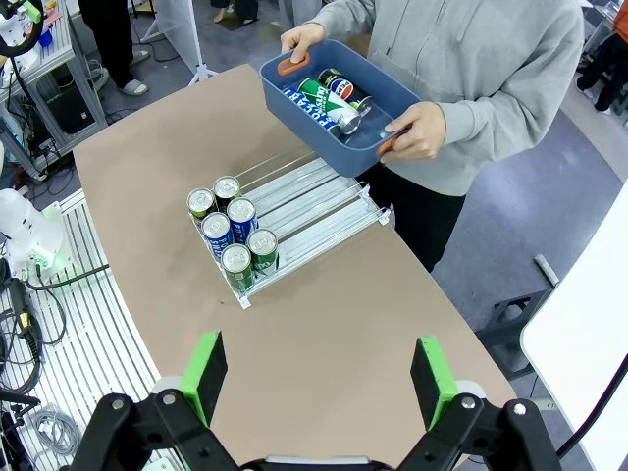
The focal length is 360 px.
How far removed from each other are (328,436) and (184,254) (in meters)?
0.478

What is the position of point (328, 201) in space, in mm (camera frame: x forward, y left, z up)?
(804, -34, 95)

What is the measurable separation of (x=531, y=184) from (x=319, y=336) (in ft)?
6.830

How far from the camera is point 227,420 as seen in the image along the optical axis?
60.7cm

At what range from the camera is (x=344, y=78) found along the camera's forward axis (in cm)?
64.5

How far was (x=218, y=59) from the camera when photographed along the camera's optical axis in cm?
221.1

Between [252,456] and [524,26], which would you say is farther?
[252,456]

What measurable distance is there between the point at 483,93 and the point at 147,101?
2.117m

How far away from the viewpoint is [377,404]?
0.640 meters

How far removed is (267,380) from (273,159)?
512 mm

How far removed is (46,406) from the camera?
2.166ft

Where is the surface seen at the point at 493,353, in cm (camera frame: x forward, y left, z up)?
(160.0, -92.5, -57.1)

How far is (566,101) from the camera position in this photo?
8.328ft

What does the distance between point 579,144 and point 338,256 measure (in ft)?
9.303

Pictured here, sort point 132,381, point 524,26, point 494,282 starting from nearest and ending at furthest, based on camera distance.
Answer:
point 524,26
point 132,381
point 494,282

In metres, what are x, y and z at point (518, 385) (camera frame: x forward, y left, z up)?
(1.561, -1.096, -0.760)

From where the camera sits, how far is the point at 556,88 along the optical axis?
0.481 metres

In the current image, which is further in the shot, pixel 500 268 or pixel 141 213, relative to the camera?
pixel 500 268

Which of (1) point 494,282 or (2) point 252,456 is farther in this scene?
(1) point 494,282

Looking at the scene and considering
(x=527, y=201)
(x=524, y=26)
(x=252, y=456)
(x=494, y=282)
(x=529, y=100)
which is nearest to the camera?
(x=524, y=26)

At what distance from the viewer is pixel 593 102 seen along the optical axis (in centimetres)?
264.3

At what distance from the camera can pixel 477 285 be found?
174.5 centimetres

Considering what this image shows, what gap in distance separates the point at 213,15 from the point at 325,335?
9.518 feet
